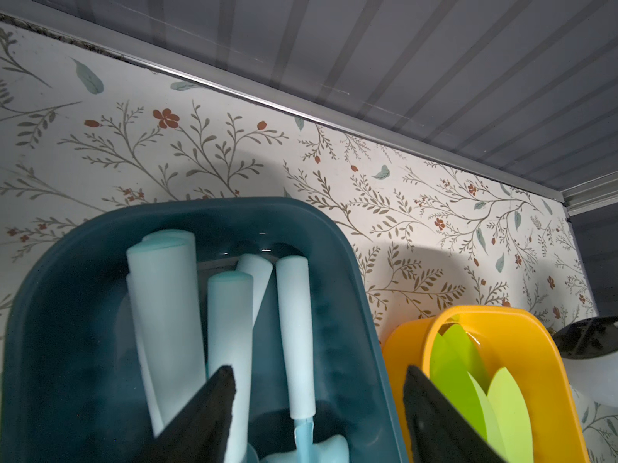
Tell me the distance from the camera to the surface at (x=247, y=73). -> Maybe 28.2cm.
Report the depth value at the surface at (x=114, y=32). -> Its depth is about 23.9cm.
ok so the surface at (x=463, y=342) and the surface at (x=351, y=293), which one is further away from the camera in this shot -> The surface at (x=463, y=342) is more distant.
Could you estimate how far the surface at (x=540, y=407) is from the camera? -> About 22.4cm.
